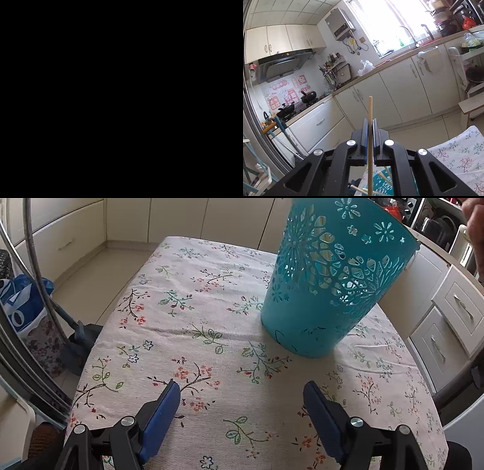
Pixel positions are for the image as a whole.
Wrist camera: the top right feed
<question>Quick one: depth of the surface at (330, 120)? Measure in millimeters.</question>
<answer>1321 mm</answer>
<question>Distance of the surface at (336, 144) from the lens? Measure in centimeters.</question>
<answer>125 cm</answer>
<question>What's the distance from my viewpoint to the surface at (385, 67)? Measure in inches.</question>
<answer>40 in</answer>
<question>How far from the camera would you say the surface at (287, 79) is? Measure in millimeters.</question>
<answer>1437 mm</answer>
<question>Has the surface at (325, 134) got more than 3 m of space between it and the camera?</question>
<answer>no</answer>
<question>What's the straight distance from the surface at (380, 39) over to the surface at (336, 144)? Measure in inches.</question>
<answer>64 in</answer>
